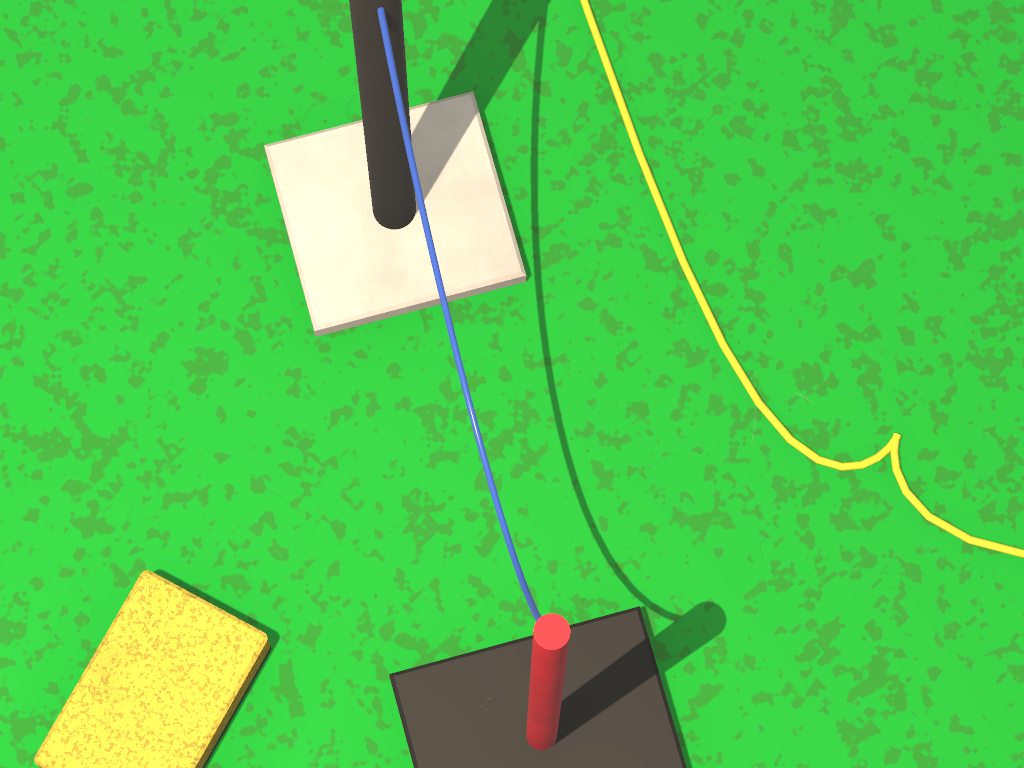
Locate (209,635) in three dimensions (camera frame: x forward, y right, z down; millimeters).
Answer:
(1598, -146, 122)

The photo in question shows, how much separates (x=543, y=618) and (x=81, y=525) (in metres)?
0.381

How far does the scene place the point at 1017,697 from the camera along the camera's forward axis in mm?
1623

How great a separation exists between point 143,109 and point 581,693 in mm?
378

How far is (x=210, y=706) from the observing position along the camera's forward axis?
158.9cm

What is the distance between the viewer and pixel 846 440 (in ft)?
5.431

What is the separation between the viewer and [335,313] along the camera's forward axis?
5.430 feet

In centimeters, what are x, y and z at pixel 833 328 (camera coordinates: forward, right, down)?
(167.0, 16.2, -2.8)

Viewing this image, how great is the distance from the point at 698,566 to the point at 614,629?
0.186ft

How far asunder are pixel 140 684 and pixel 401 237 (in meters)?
0.261

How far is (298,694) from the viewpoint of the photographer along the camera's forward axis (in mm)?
1621

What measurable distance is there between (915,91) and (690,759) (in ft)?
1.200

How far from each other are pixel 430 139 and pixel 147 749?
34.1 centimetres

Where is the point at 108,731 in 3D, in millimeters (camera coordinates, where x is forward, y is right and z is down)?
(1586, -193, 167)

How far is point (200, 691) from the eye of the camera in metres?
1.591

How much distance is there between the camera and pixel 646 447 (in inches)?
65.11

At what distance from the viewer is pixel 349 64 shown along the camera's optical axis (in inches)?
67.10

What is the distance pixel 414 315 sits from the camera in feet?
5.481
